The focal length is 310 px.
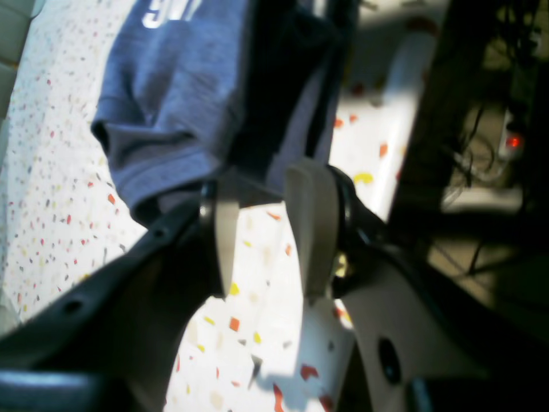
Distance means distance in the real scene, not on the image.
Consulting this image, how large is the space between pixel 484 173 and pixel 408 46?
705 mm

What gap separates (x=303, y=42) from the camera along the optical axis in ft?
0.574

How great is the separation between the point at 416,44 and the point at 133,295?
0.655 feet

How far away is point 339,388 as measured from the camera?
176mm

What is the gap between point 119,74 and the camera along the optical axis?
22.2cm

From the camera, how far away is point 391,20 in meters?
0.194

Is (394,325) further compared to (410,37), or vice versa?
(410,37)

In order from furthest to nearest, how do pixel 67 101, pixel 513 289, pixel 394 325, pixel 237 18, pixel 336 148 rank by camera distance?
1. pixel 513 289
2. pixel 67 101
3. pixel 336 148
4. pixel 237 18
5. pixel 394 325

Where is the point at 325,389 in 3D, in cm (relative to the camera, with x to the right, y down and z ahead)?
(3.0, 10.8, 18.0)

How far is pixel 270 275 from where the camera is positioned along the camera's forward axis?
8.46 inches

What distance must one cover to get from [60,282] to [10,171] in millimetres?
329

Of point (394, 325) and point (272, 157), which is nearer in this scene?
point (394, 325)

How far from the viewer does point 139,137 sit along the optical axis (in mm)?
191

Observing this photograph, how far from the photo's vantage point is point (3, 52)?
2.044 ft

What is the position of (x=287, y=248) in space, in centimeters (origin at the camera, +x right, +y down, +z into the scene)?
(0.9, 2.8, 21.0)

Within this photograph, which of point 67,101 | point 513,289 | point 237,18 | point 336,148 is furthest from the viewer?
point 513,289

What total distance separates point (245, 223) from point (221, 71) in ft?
0.384

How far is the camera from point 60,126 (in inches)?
18.38

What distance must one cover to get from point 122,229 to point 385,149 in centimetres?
27.4

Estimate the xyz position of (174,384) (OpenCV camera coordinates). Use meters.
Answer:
(-0.082, 0.147, 0.253)

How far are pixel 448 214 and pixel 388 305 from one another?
0.821 m

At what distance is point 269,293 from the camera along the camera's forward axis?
8.40 inches
